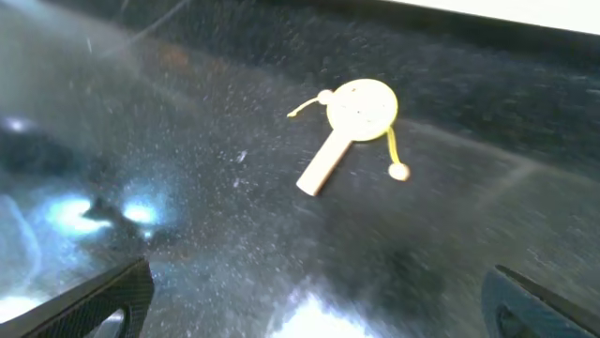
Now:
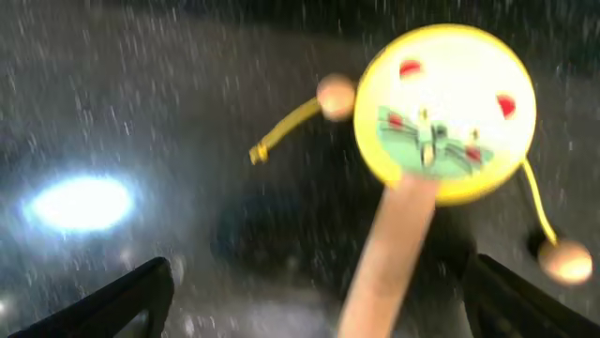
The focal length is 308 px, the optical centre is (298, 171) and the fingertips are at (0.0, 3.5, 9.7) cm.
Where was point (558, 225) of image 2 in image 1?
[403, 162]
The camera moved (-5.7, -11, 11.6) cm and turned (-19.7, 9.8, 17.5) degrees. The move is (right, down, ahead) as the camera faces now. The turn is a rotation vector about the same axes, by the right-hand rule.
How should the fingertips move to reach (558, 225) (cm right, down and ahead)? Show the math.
Match in image 1: (403, 162)
Lens distortion: small
Corrected for the turn = (403, 162) rotated by (19.7, -9.8, -17.5) degrees = (329, 29)
Parallax in x = 329 - 558 = -229 px
Pixels from centre = 329 - 298 = 31 px
Depth = (focal length * move right - pixels from centre * move ahead) / parallax = (308 * (-5.7) - 31 * 11.6) / (-229) = (-1755.6 - 359.6) / (-229) = -2115.2 / (-229) = 9.2 cm
Right of the camera = (x - centre x) * depth / focal length = (558 - 298) * 9.2 / 308 = 7.8 cm
Down from the camera = (y - centre y) * depth / focal length = (225 - 171) * 9.2 / 308 = 1.6 cm
From the fingertips = (right, down, depth) - fingertips = (7.8, 1.6, 9.2) - (0.0, 3.5, 9.7) = (7.8, -1.9, -0.5) cm
Would the fingertips close on that exact spot? no
